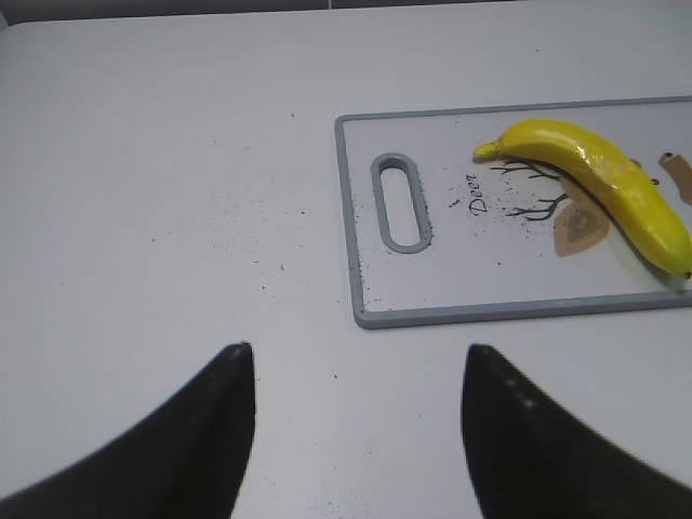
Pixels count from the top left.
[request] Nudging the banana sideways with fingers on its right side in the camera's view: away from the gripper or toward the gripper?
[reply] Toward the gripper.
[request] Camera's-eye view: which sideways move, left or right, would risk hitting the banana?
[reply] Right.
